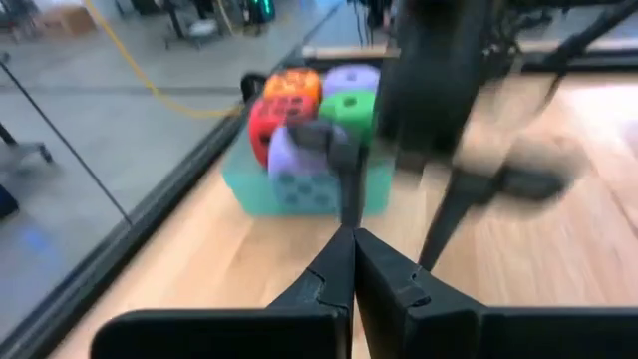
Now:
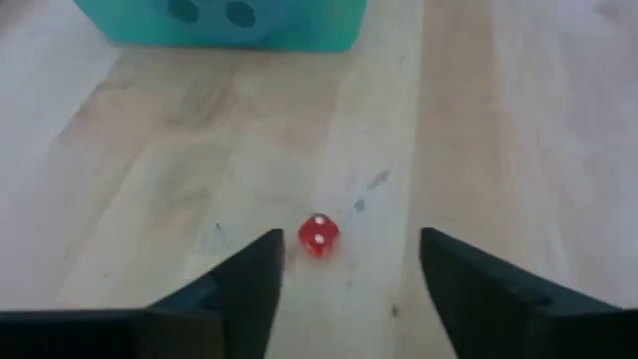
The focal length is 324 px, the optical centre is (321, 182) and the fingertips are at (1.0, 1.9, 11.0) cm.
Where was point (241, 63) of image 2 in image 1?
[318, 223]
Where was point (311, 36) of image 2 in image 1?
[360, 207]
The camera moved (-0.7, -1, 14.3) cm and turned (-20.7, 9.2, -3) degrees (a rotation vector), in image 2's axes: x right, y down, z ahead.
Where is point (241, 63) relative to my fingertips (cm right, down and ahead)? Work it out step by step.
In image 1: (318, 223)
Lens distortion: small
Without the rotation = (318, 223) rotated by (20.7, -9.2, 3) degrees = (265, 102)
Parallax in y = 102 - 63 = 39 px
Pixels from centre = 102 - 182 = -80 px
Depth = (focal length * move down - pixels from centre * move ahead) / parallax = (324 * (-1) - (-80) * 14.3) / 39 = (-324 - (-1144)) / 39 = 820 / 39 = 21.0 cm
Right of the camera = (x - centre x) * depth / focal length = (241 - 321) * 21.0 / 324 = -5.2 cm
Down from the camera = (y - centre y) * depth / focal length = (63 - 182) * 21.0 / 324 = -7.7 cm
Offset = (right, down, depth) - fingertips = (-5.2, -7.7, 21.0) - (1.0, 1.9, 11.0) = (-6.2, -9.6, 10.0) cm
If I closed now, would that point be between the fingertips? no
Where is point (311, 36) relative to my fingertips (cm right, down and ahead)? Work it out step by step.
In image 1: (360, 207)
Lens distortion: small
Without the rotation = (360, 207) rotated by (20.7, -9.2, 3) degrees = (309, 88)
Parallax in y = 88 - 36 = 52 px
Pixels from centre = 88 - 182 = -94 px
Depth = (focal length * move down - pixels from centre * move ahead) / parallax = (324 * (-1) - (-94) * 14.3) / 52 = (-324 - (-1344.2)) / 52 = 1020.2 / 52 = 19.6 cm
Right of the camera = (x - centre x) * depth / focal length = (311 - 321) * 19.6 / 324 = -0.6 cm
Down from the camera = (y - centre y) * depth / focal length = (36 - 182) * 19.6 / 324 = -8.8 cm
Offset = (right, down, depth) - fingertips = (-0.6, -8.8, 19.6) - (1.0, 1.9, 11.0) = (-1.6, -10.7, 8.6) cm
If I closed now, would that point be between the fingertips? no
